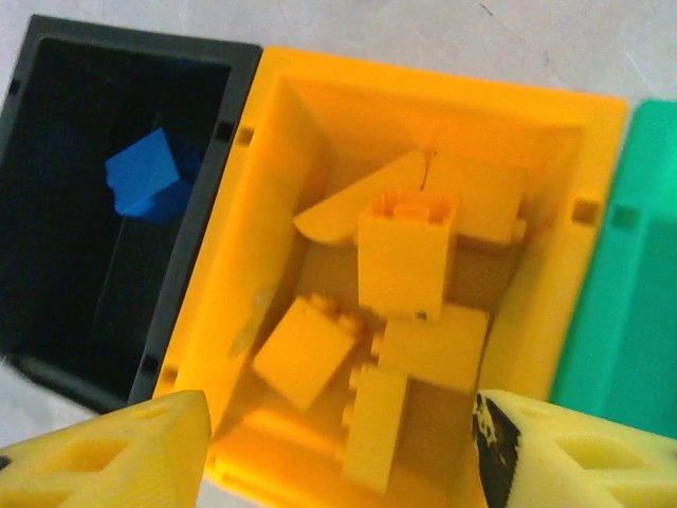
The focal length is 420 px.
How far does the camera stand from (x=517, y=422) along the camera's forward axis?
7.3 cm

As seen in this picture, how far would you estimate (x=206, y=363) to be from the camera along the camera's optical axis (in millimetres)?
157

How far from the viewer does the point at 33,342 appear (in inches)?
8.66

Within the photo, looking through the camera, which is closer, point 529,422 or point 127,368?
point 529,422

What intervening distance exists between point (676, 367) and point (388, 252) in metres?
0.13

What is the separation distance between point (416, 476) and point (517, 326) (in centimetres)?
10.0

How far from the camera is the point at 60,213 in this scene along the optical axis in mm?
215

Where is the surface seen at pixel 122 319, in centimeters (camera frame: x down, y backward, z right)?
(3.8, -24.8, -12.7)

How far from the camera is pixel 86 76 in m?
0.21

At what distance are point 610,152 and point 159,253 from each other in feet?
0.73

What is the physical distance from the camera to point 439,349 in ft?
0.54

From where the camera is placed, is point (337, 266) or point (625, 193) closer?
point (625, 193)

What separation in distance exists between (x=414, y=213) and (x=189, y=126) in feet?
0.54

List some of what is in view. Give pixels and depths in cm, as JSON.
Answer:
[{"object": "yellow bin", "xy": [255, 212], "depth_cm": 15.7}]

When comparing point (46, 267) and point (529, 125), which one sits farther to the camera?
point (46, 267)

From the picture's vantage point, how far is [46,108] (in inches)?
7.61

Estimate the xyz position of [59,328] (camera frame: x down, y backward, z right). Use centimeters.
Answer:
(4.1, -23.3, -15.5)

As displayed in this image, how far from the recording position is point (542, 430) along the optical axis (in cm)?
7.0
